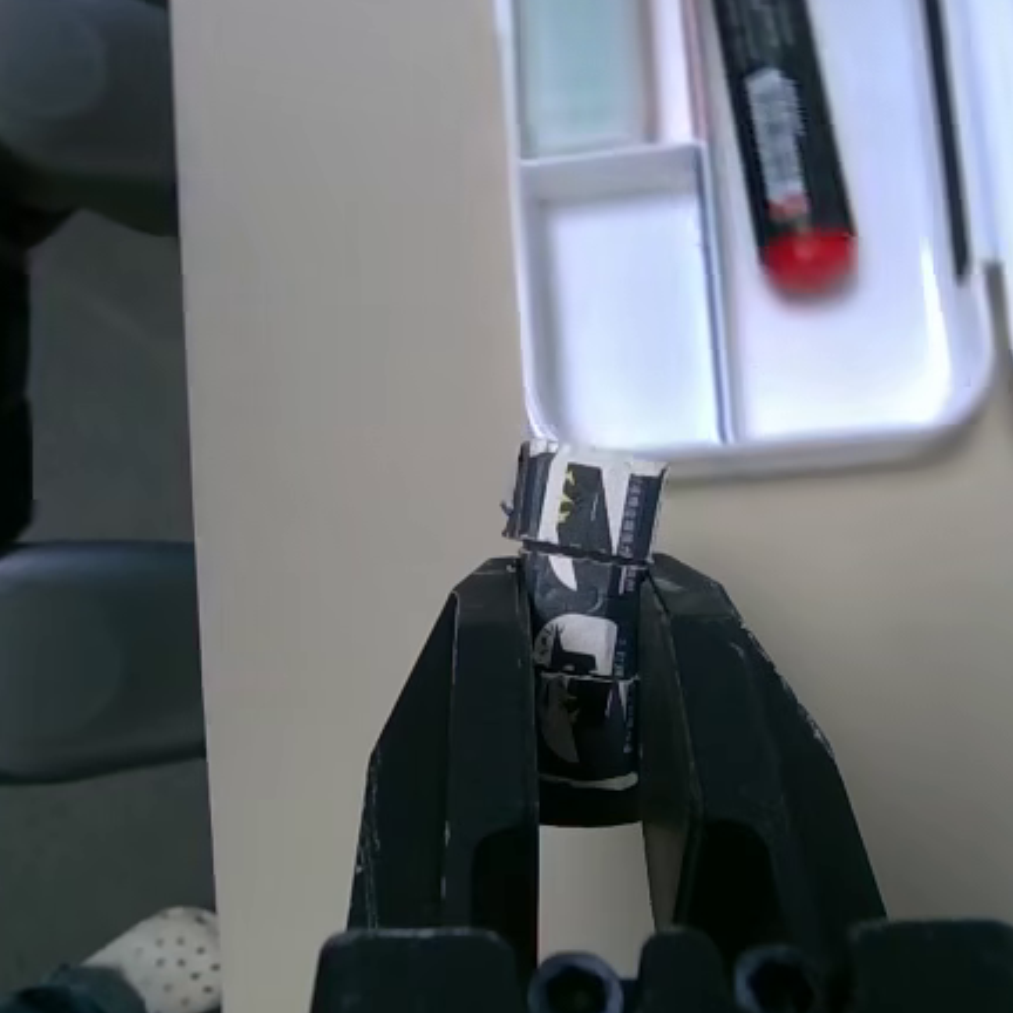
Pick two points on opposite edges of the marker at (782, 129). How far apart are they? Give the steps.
Actual span ≈ 1.7 cm
Edges: (739, 138), (832, 121)
Apparent span = √((832 - 739)² + (138 - 121)²) = 95 px
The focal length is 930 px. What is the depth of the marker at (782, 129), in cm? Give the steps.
Distance from the camera = focal length · actual span / apparent span = 930 · 1.7 / 95 = 16.6 cm
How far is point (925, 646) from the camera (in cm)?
17.5
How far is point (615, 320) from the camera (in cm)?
19.0
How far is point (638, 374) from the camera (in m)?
0.19
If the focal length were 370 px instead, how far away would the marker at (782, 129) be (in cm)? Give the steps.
Distance from the camera = focal length · actual span / apparent span = 370 · 1.7 / 95 = 6.6 cm
